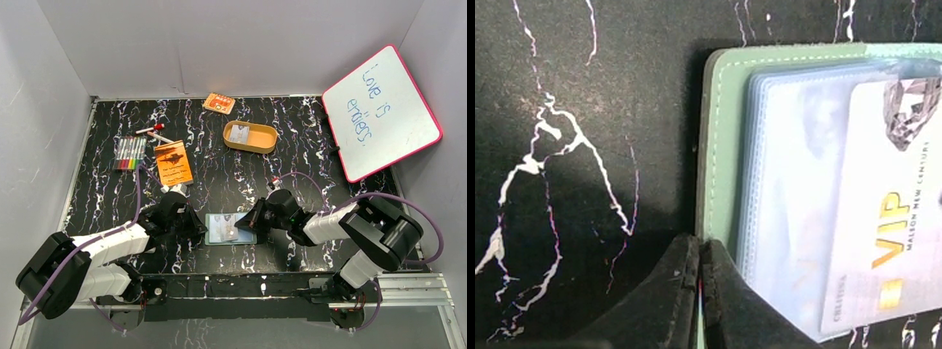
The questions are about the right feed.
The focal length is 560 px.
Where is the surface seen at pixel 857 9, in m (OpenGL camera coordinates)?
(0.042, 0.047, -0.158)

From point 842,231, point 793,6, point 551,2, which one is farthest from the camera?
point 842,231

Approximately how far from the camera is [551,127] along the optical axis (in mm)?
117

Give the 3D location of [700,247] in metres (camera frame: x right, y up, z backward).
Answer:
(-0.002, -0.018, -0.141)

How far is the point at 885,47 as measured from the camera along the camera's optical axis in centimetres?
16.5

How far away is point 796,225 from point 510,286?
77 mm

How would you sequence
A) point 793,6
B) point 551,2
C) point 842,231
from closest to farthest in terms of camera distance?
point 551,2
point 793,6
point 842,231

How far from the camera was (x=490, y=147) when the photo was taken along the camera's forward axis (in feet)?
0.365

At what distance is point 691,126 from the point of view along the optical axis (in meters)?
0.138

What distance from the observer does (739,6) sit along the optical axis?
5.28 inches

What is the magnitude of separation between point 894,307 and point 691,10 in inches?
5.24

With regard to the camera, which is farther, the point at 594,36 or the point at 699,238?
the point at 699,238

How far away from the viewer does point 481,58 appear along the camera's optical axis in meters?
0.104

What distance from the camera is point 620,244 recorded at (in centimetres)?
13.7

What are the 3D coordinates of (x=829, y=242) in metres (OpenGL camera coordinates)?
(0.036, -0.020, -0.167)

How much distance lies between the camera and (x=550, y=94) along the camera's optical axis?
0.114 m

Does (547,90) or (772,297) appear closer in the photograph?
(547,90)

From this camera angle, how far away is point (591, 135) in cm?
12.3

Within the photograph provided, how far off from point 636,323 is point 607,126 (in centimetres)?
5.3

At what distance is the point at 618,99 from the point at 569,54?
15 millimetres

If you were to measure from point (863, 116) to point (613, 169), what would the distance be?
0.242ft

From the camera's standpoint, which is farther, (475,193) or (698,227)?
(698,227)

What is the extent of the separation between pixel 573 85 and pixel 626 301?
4.8 cm
